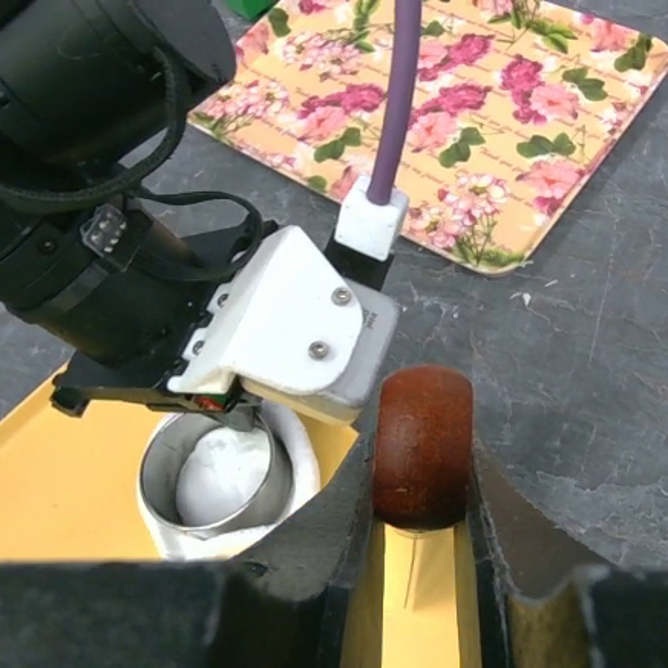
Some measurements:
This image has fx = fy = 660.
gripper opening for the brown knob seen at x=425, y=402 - 0.016 meters.
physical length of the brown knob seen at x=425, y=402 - 0.026 meters.
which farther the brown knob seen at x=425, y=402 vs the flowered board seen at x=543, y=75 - The flowered board.
